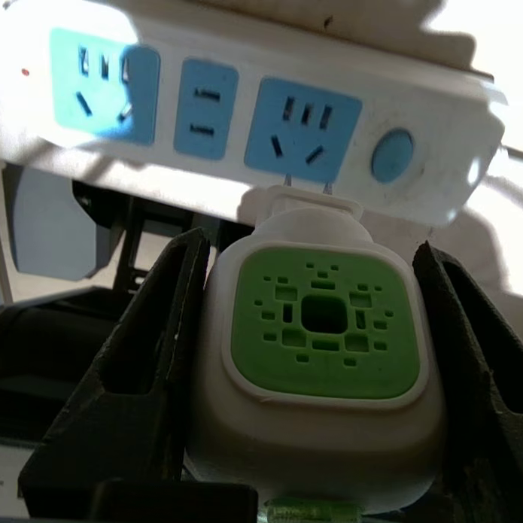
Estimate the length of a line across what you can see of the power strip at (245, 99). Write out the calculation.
Real span: about 16.8 cm
Endpoints: (8, 49), (495, 153)
Span in pixels = sqrt((495 - 8)^2 + (153 - 49)^2) = 498 px
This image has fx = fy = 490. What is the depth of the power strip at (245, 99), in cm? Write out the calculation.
Depth = focal length * real span / span in pixels = 490 * 16.8 / 498 = 16.5 cm
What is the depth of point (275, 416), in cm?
7.5
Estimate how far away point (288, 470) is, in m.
0.074
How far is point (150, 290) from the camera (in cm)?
9.2
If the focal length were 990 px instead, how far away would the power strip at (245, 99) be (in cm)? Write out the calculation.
Depth = focal length * real span / span in pixels = 990 * 16.8 / 498 = 33.4 cm
